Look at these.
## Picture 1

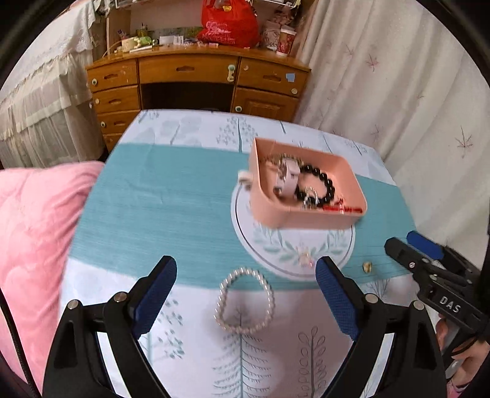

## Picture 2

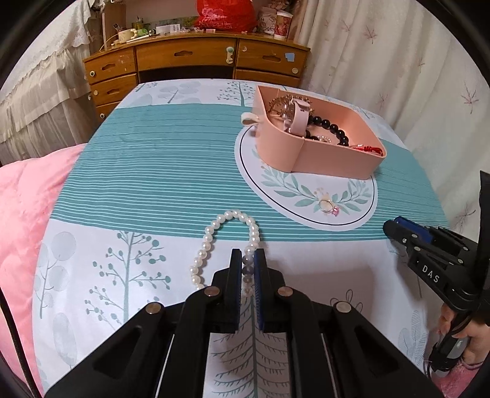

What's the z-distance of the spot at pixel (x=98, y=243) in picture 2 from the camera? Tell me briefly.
Its depth is about 0.135 meters.
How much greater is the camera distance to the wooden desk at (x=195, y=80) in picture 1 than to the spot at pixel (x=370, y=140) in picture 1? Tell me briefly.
0.227 meters behind.
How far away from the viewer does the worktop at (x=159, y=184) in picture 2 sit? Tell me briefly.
Its depth is about 0.178 meters.
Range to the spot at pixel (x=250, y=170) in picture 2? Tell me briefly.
About 0.201 meters.
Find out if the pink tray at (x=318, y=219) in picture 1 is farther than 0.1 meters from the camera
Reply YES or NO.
YES
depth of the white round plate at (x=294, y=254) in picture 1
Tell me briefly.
About 0.234 meters.
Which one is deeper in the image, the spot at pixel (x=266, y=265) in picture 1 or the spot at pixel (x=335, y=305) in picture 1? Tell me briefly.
That's the spot at pixel (x=266, y=265) in picture 1.
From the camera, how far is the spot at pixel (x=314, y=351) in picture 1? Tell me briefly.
0.164 meters.
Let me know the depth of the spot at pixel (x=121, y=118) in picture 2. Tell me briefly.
Around 0.238 meters.
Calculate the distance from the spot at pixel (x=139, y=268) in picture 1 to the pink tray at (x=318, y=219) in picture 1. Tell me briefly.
Best guess: 0.233 meters.
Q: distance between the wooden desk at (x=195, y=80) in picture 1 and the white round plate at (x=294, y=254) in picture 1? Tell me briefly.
Roughly 0.887 meters in a straight line.
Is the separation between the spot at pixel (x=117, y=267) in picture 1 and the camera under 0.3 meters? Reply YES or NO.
YES
